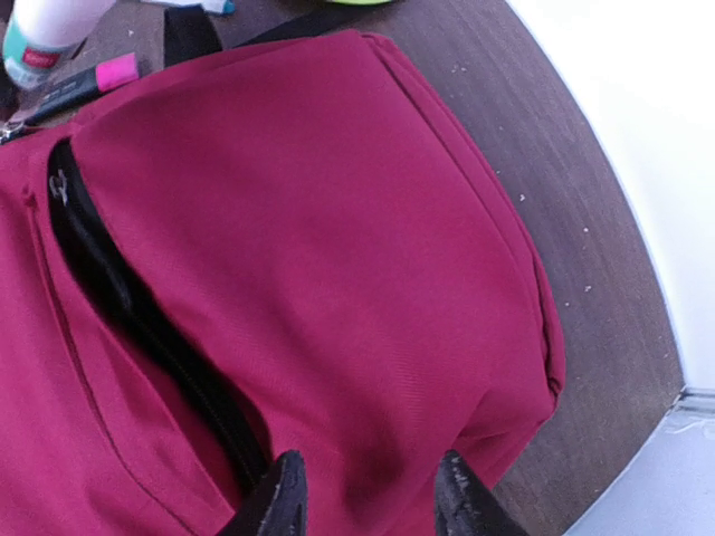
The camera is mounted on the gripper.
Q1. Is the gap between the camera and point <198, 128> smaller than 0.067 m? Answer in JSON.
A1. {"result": false}

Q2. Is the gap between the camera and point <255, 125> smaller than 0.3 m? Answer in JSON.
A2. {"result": true}

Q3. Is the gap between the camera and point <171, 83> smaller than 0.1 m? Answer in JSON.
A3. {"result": false}

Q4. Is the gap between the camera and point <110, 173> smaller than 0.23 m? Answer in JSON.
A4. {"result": true}

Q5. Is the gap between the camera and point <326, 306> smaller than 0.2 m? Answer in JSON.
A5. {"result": true}

